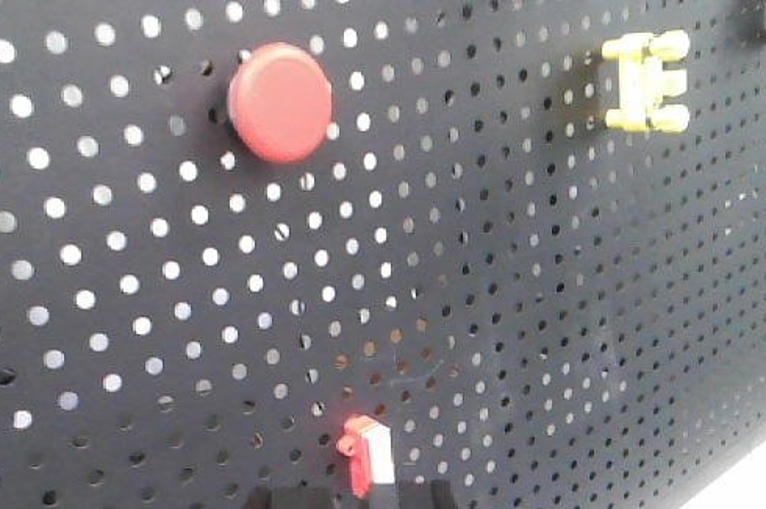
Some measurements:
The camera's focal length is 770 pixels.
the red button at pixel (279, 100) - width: 4 cm
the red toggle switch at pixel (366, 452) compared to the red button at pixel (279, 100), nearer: The red button
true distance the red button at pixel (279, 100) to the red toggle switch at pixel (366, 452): 15 cm
